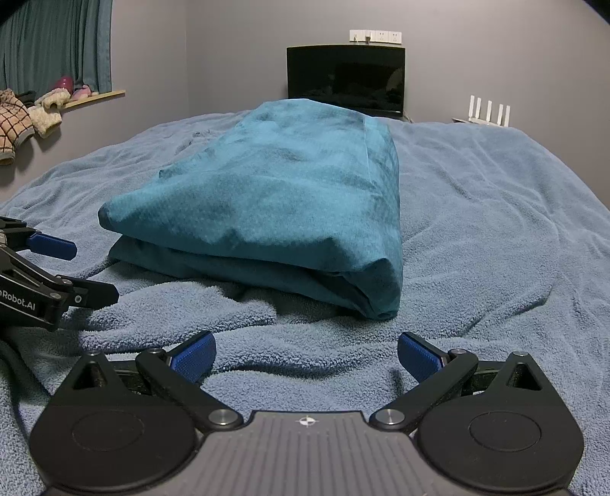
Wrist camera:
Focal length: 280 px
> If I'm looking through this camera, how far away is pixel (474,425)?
4.6 cm.
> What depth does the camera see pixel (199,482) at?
3.5 cm.
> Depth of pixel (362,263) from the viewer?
17.2 cm.
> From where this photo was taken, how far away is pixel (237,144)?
29.6 cm.
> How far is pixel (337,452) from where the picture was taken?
4.5 cm.
